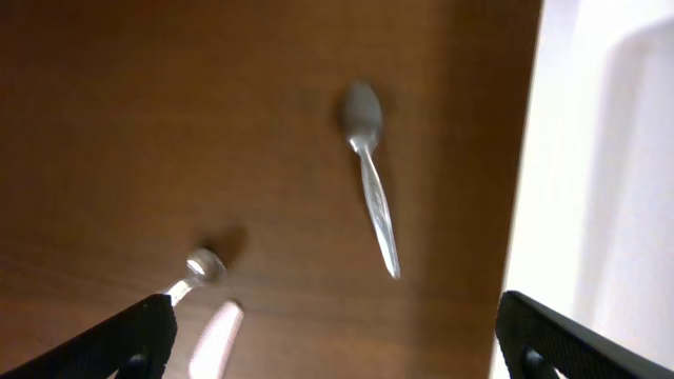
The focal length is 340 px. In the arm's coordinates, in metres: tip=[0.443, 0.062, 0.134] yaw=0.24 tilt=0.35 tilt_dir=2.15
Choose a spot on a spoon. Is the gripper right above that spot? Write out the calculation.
Spoon: pixel (363, 119)
Going straight down, the gripper lands at: (361, 214)
Error right in the image ≈ 0.000 m
Error up in the image ≈ 0.063 m
Image right, in the arm's axes = (cos(yaw), sin(yaw)) = (cos(0.24), sin(0.24)) = (0.971, 0.238)
Image up, in the arm's axes = (-sin(yaw), cos(yaw)) = (-0.238, 0.971)
Move = error right * image right + error up * image up = 0.000 * (0.971, 0.238) + 0.063 * (-0.238, 0.971) = (-0.015, 0.061) m
New position = tip + move = (0.443, 0.062) + (-0.015, 0.061) = (0.428, 0.123) m
Distance to move = sqrt((-0.015)^2 + 0.061^2) = 0.063 m
Lined up (within 0.02 m)? 0.063 >= 0.02, so no
